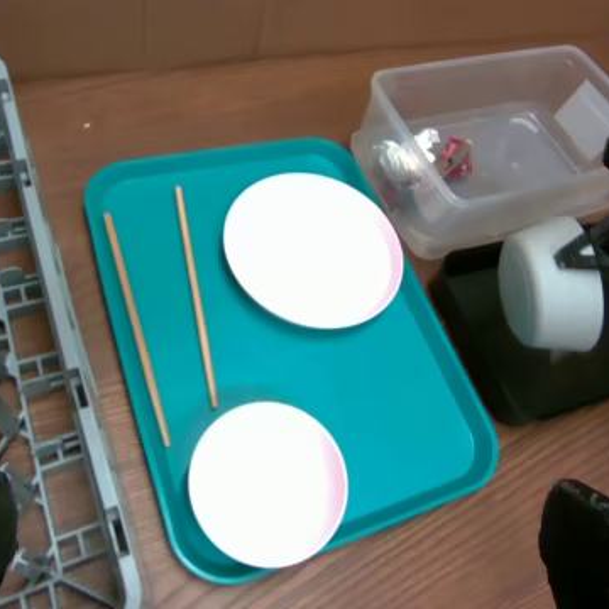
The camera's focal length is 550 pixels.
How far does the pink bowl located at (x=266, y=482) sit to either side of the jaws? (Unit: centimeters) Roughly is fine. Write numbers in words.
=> left by one centimetre
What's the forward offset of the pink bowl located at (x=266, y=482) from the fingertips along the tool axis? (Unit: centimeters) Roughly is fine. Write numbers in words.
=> twenty-seven centimetres
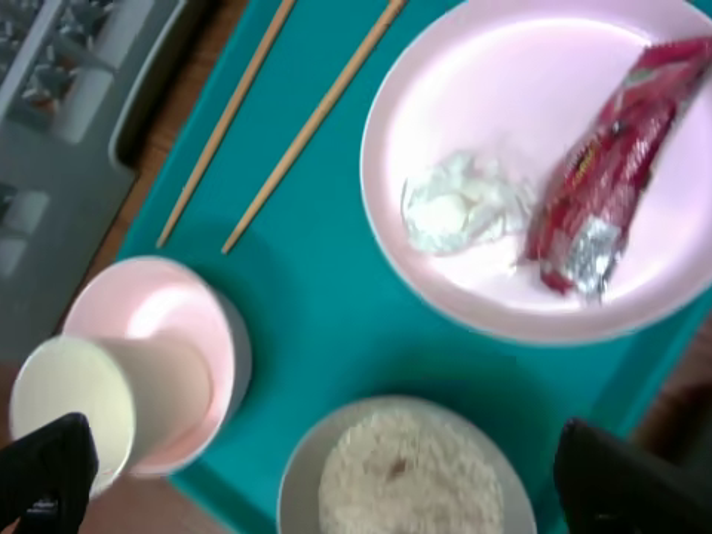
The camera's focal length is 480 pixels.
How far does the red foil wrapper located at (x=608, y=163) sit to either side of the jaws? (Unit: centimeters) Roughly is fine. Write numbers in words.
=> right by fourteen centimetres
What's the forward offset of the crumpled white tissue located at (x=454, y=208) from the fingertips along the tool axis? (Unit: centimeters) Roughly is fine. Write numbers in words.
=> fifteen centimetres
